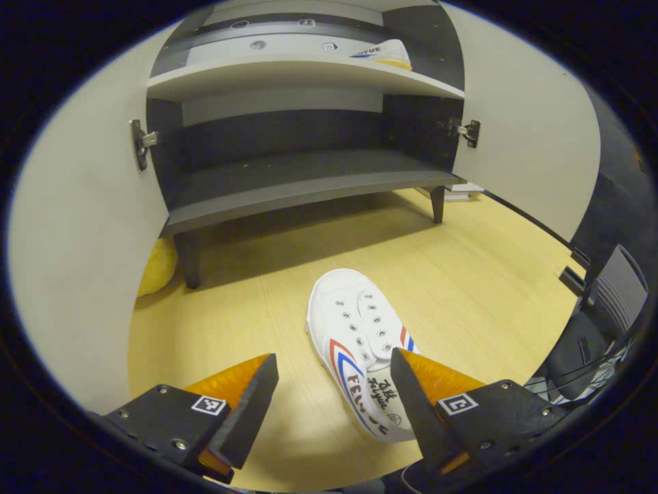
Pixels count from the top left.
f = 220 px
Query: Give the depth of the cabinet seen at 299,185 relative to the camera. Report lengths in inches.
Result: 10.4 in
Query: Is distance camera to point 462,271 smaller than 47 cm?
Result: yep
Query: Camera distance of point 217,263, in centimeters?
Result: 30.7 cm
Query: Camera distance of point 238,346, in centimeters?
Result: 20.2 cm
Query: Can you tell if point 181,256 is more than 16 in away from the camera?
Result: nope
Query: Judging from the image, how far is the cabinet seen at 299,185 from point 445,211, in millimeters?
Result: 367 mm
